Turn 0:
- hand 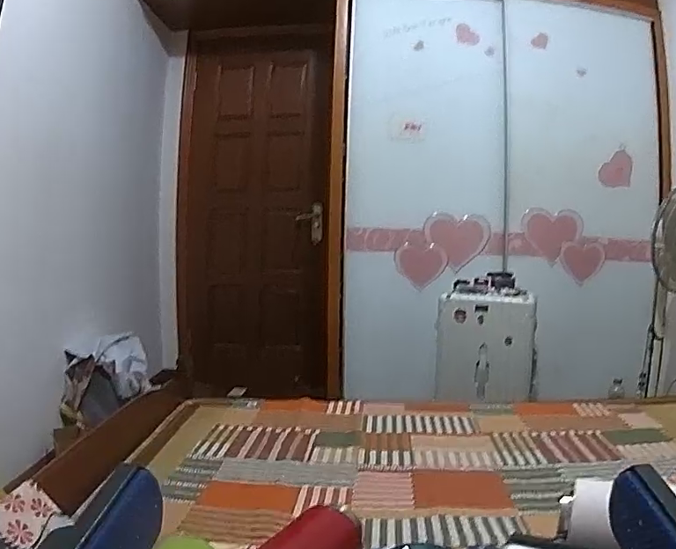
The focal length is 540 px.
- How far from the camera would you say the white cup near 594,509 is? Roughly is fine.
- Relative to the camera, the white cup near 594,509 sits at a depth of 1 ft.
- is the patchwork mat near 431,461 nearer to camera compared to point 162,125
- yes
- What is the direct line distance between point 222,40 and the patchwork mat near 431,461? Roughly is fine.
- The segment joining point 222,40 and the patchwork mat near 431,461 has a length of 9 ft.
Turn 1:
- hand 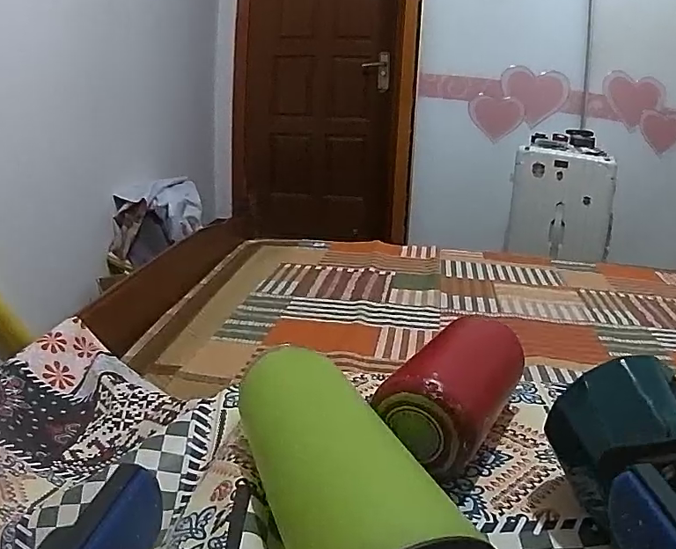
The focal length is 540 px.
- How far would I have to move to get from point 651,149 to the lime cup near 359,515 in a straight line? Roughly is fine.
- The estimated distance from the lime cup near 359,515 to point 651,149 is 8 ft.
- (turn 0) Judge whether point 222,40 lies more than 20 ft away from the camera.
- no
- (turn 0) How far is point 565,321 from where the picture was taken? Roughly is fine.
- The distance from the camera to point 565,321 is 7 ft.
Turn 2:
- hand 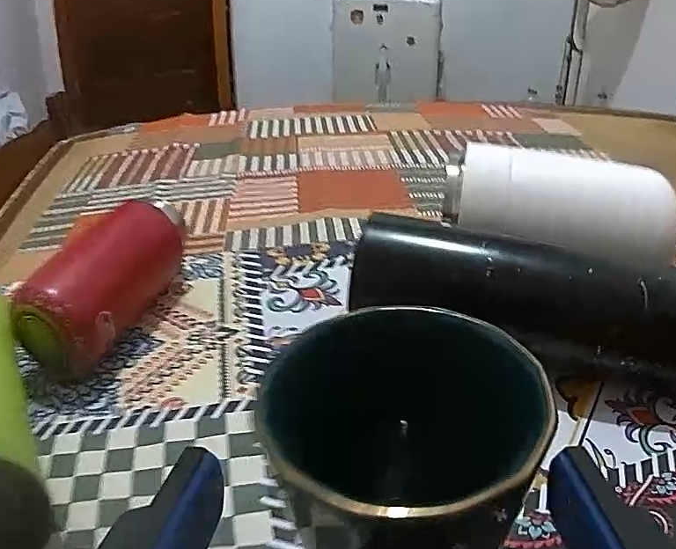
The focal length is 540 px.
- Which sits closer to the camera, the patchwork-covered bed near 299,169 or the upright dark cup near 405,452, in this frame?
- In this photo, of the patchwork-covered bed near 299,169 and the upright dark cup near 405,452, the one closer to the camera is the upright dark cup.
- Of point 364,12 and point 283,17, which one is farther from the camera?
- Of point 283,17 and point 364,12, the one with the larger depth is point 283,17.
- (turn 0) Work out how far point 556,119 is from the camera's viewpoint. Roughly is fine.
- The range from the camera to point 556,119 is 7 ft.
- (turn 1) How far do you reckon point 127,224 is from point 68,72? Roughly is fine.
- Measured in 3D, the distance from point 127,224 to point 68,72 is 2 ft.
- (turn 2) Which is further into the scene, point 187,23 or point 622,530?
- From the camera's viewpoint, the farther of point 187,23 and point 622,530 is point 187,23.
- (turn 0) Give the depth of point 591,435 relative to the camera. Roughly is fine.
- The image puts point 591,435 at a depth of 4 ft.
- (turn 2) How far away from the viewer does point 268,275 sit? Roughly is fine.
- From the lens, point 268,275 is about 1 ft away.
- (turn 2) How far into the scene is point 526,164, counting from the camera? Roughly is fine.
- Along the camera's viewing axis, point 526,164 is 1 ft out.
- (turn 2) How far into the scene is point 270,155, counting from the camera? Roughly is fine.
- Measured from the camera, point 270,155 is 3 ft away.
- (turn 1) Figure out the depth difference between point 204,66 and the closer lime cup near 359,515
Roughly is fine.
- Subtracting the depth of the lime cup near 359,515 from that of point 204,66 gives 8 ft.
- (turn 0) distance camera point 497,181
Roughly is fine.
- In camera coordinates, point 497,181 has a depth of 7 ft.
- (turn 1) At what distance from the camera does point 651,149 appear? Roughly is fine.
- Along the camera's viewing axis, point 651,149 is 6 ft out.
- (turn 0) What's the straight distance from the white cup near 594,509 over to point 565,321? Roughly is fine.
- In the real scene, the white cup near 594,509 and point 565,321 are separated by 7 ft, point to point.
